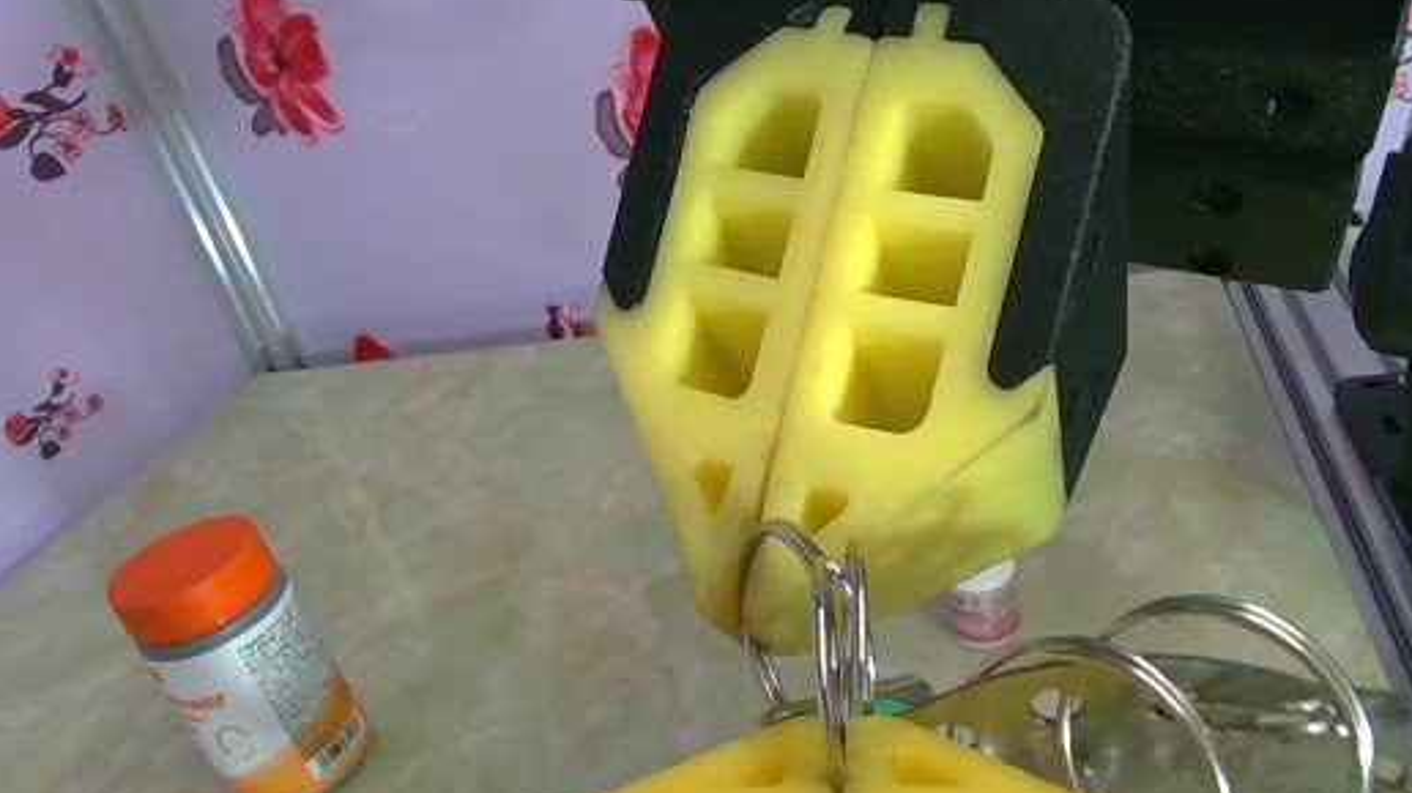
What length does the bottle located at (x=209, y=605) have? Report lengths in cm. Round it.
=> 11 centimeters
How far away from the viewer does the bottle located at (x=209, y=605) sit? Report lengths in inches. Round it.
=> 15 inches
